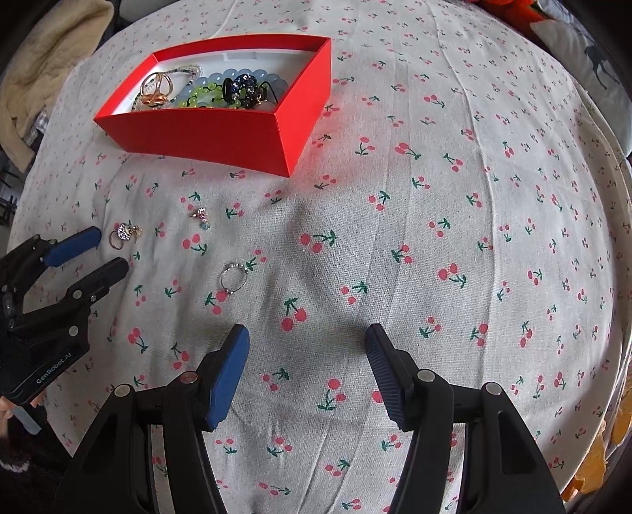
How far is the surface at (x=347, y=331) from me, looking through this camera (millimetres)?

136 mm

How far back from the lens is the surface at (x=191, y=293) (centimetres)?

14.9 cm

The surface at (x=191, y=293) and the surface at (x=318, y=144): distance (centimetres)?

14.1 cm

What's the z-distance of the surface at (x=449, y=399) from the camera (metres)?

0.061 m

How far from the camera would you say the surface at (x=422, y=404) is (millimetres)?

63 mm

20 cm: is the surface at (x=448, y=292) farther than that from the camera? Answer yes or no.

No

